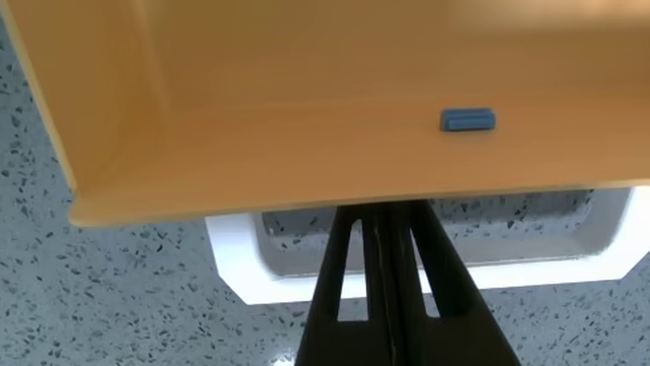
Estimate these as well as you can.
Give the depth of the point at (x=612, y=243) relative to the camera.
Answer: 13.5 cm
For this image, determine the depth of the point at (x=312, y=12).
Answer: 12.4 cm
Is the point at (x=413, y=101) or is the point at (x=25, y=198) the farther one from the camera?
Answer: The point at (x=25, y=198)
Please give distance of the point at (x=33, y=242) from the point at (x=612, y=243).
Answer: 21.1 cm
